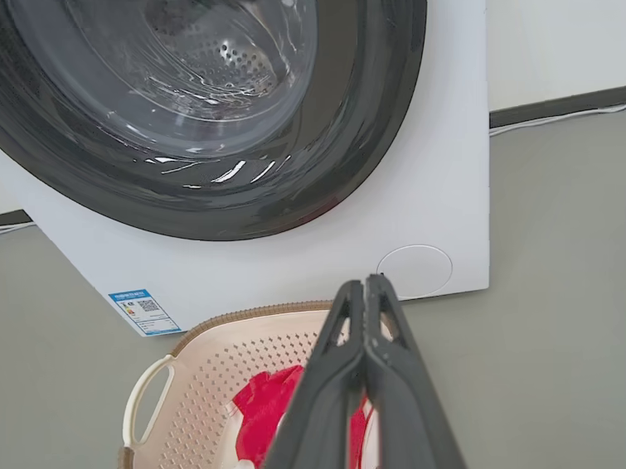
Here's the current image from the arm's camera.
Let me know the depth of the spot at (182, 320). Use centimetres.

71 centimetres

The spot at (359, 82) nearer to the lens than the spot at (178, 232)?

yes

Depth reading at the basket @ (193, 394)? Use centimetres.

54 centimetres

How much further away from here is the spot at (46, 449) than the spot at (159, 447)? Use centimetres.

19 centimetres

Quick check: how far is the basket @ (193, 394) from the spot at (579, 187)? Use centimetres.

75 centimetres

what is distance of the spot at (196, 247) to the camera
Use centimetres.

59 centimetres

Tell me the distance between the camera and the spot at (579, 187). Use centimetres.

73 centimetres

What's the as-the-crow-flies distance from the spot at (46, 449) to the spot at (178, 232)? Use centimetres.

42 centimetres

